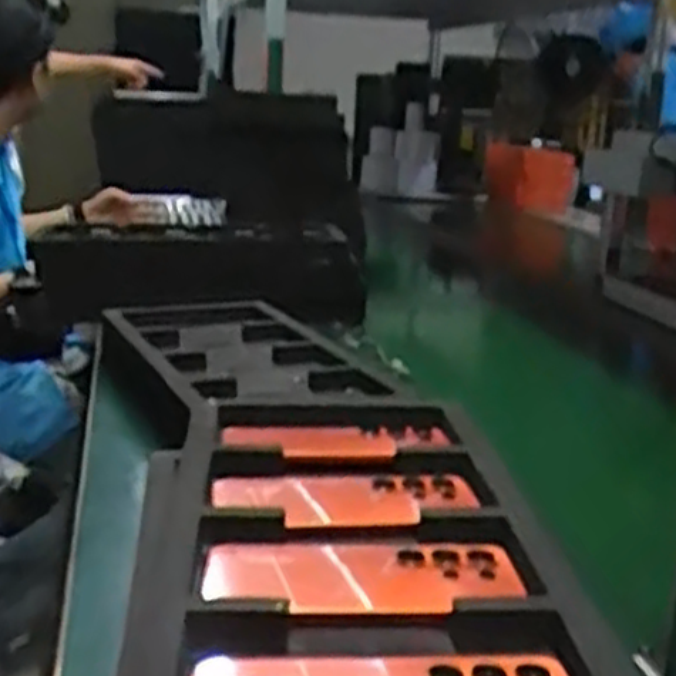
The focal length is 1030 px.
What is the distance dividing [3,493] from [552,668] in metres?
2.138

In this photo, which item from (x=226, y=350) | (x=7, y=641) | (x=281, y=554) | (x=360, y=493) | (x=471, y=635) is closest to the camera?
(x=471, y=635)

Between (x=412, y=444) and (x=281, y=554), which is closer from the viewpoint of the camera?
(x=281, y=554)

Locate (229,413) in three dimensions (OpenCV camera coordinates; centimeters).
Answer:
(-8.8, 6.1, 83.6)

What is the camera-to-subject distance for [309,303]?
1.546 metres

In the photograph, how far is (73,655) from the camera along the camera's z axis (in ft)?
2.003

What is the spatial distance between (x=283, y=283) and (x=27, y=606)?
0.799 m

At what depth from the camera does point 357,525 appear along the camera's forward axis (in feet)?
2.077

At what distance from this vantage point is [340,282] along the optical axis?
1552 mm

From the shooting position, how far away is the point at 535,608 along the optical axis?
0.504 meters

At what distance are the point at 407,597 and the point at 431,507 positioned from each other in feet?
0.354

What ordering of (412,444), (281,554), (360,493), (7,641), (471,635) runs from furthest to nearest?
1. (7,641)
2. (412,444)
3. (360,493)
4. (281,554)
5. (471,635)

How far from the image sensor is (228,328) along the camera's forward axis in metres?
1.292

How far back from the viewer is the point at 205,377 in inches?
43.40

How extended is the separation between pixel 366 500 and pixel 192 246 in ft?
3.097

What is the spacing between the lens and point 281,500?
644 millimetres

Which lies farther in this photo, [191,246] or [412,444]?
[191,246]

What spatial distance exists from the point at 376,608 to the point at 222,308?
83.5cm

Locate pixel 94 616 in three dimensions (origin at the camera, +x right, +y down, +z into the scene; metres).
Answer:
(-0.151, 0.173, 0.636)

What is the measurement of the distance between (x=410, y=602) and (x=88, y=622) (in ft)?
0.718

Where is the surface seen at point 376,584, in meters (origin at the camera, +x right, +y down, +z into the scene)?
(0.021, 0.133, 0.551)

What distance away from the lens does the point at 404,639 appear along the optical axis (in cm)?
51.3

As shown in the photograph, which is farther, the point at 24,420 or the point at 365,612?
the point at 24,420
